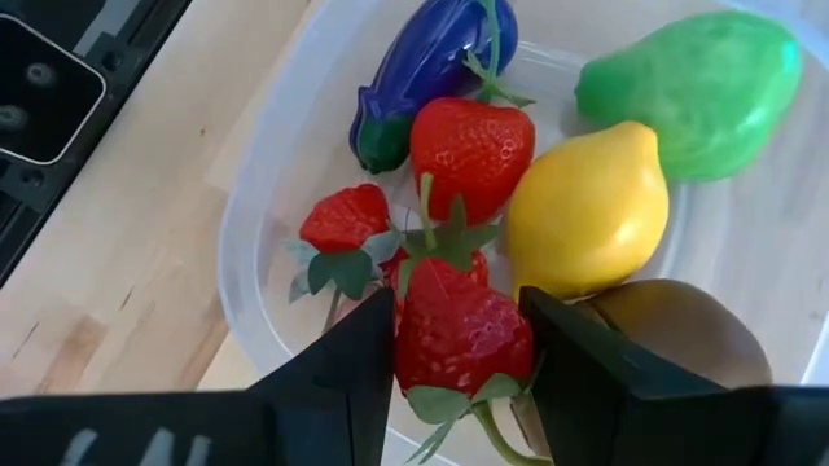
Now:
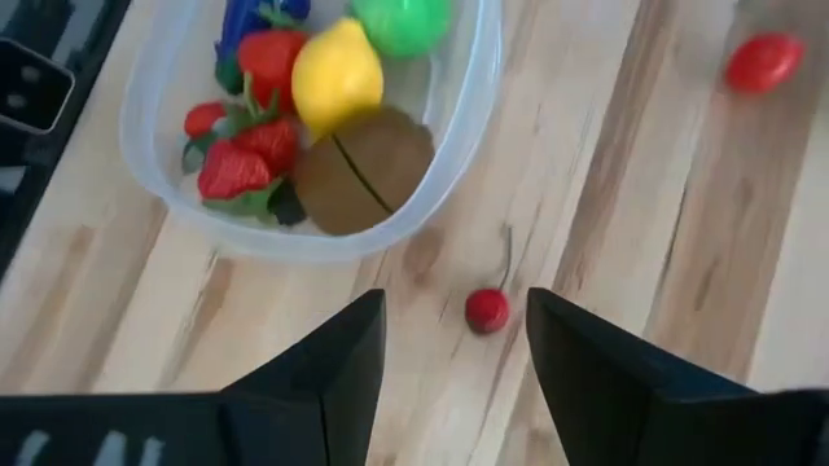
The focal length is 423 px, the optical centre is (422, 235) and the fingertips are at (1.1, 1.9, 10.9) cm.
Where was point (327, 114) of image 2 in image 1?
[583, 275]
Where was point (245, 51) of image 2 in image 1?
[426, 126]
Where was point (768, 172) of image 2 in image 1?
out of view
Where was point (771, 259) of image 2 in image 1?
out of view
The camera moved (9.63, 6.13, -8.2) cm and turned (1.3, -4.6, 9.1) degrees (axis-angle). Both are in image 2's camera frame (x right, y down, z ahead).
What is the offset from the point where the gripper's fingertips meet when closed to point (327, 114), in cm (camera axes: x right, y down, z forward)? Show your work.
In image 1: (583, 275)
Lens distortion: small
With the camera's turn undone = (583, 275) rotated by (-1.3, 4.6, -9.1) degrees = (629, 257)
Shift in x = 629 − 327 = 302 px
Pixels from centre = 629 − 422 = 207 px
Depth = (focal length × move right − pixels from centre × move ahead) ÷ shift = (423 × 9.63 − 207 × (-8.2)) ÷ 302 = (4073.49 − (-1697.4)) ÷ 302 = 5770.89 ÷ 302 = 19.1 cm
Right of the camera = (x − centre x) × depth ÷ focal length = (327 − 422) × 19.1 ÷ 423 = -4.3 cm
Down from the camera = (y − centre y) × depth ÷ focal length = (114 − 235) × 19.1 ÷ 423 = -5.5 cm
Offset = (right, down, depth) − fingertips = (-4.3, -5.5, 19.1) − (1.1, 1.9, 10.9) = (-5.4, -7.4, 8.2) cm
Between the fingers? no
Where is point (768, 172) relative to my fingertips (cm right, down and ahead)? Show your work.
In image 1: out of view, so can't triangulate
Estimated depth ≈ 19.3 cm
Right of the camera ≈ 16.0 cm
Down from the camera ≈ -2.9 cm
Offset = (right, down, depth) − fingertips = (16.0, -2.9, 19.3) − (1.1, 1.9, 10.9) = (14.9, -4.8, 8.4) cm
Between the fingers? no
